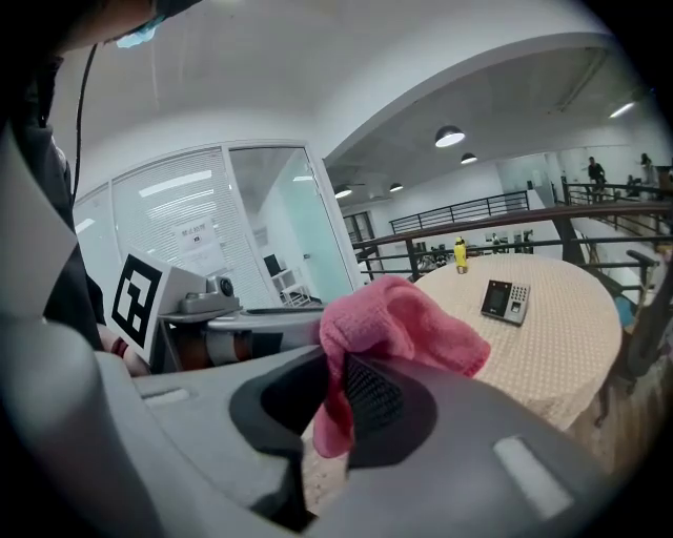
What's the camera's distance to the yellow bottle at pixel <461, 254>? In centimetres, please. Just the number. 81.8
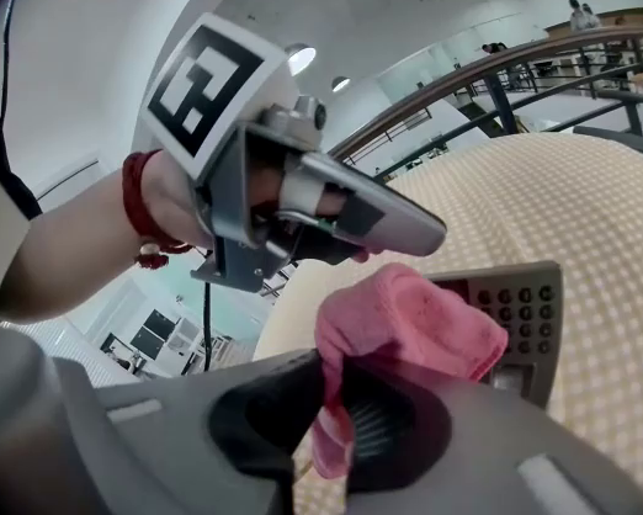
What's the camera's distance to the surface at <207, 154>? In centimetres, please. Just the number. 8.2
